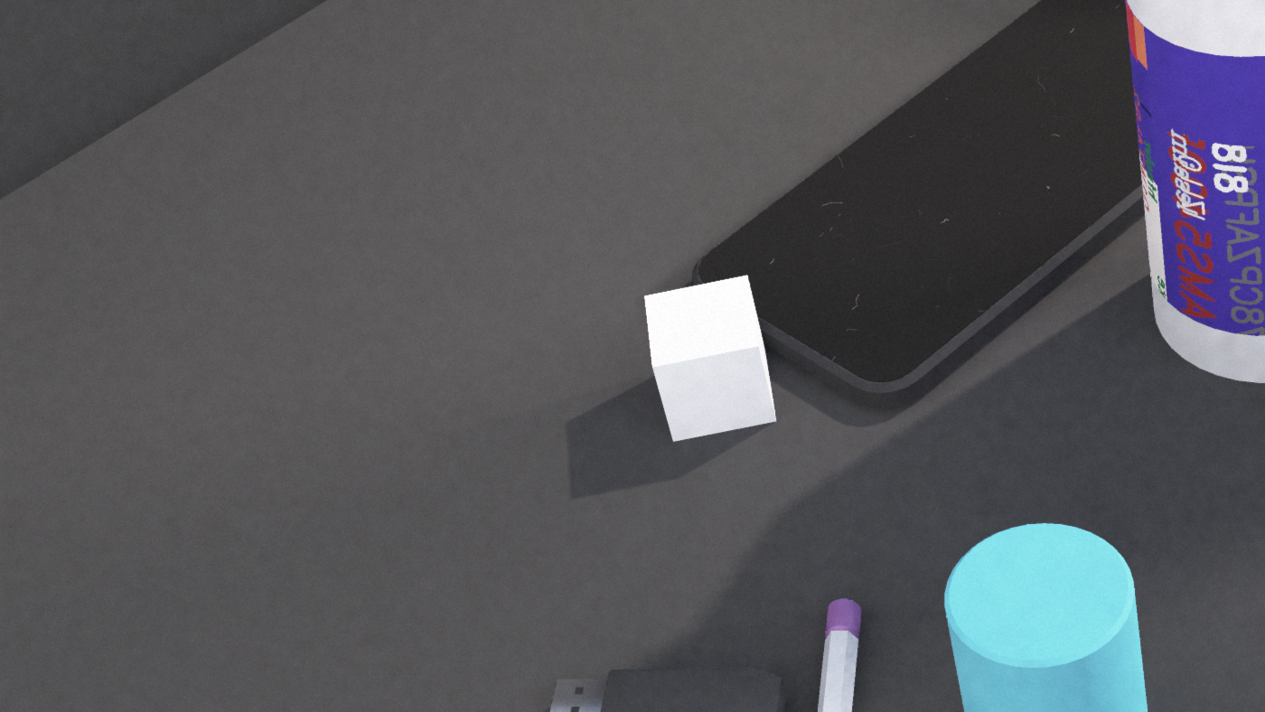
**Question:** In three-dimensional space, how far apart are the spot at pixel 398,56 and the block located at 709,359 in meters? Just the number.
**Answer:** 0.197

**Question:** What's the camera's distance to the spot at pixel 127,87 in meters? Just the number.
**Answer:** 0.815

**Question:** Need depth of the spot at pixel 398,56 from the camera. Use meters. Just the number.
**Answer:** 0.742

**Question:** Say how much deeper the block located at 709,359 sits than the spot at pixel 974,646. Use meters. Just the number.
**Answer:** 0.121

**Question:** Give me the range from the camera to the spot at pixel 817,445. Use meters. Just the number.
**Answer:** 0.594

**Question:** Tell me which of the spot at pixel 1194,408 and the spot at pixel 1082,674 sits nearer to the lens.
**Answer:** spot at pixel 1082,674

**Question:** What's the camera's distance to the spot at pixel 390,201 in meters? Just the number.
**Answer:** 0.693

